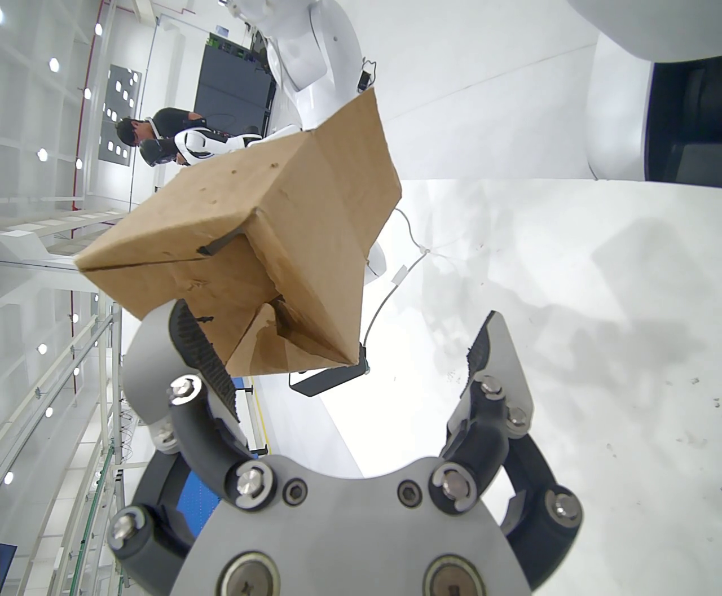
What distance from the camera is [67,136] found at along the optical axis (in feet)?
21.118

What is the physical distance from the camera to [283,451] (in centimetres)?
296.6

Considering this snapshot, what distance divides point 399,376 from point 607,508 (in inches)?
12.55

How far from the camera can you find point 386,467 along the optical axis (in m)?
0.502

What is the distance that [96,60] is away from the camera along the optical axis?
246.89 inches

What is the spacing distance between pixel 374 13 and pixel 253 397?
16.247 feet

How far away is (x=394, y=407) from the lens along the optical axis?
50.2cm

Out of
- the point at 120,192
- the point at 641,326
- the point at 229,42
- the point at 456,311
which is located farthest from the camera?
the point at 120,192

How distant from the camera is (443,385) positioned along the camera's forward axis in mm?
413

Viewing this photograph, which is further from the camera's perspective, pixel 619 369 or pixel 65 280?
pixel 65 280

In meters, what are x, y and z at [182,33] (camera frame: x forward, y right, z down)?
(6.405, -4.418, -7.092)

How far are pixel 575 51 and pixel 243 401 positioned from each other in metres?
4.900

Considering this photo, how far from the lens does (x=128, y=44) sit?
6.399 metres

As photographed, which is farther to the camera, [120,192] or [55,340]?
[120,192]

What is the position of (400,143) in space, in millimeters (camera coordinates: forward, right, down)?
(1726, 320, -1049)

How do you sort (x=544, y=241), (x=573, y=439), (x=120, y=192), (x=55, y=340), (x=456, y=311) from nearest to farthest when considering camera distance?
1. (x=573, y=439)
2. (x=544, y=241)
3. (x=456, y=311)
4. (x=55, y=340)
5. (x=120, y=192)

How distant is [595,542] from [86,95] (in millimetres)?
11310

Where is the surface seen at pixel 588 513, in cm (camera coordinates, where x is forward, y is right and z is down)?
(24.1, 23.3, 20.5)

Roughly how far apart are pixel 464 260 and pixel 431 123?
1.494 metres

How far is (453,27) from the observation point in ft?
4.591

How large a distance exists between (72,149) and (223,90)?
5.209 metres

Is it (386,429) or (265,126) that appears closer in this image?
(386,429)

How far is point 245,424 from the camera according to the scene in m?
3.886
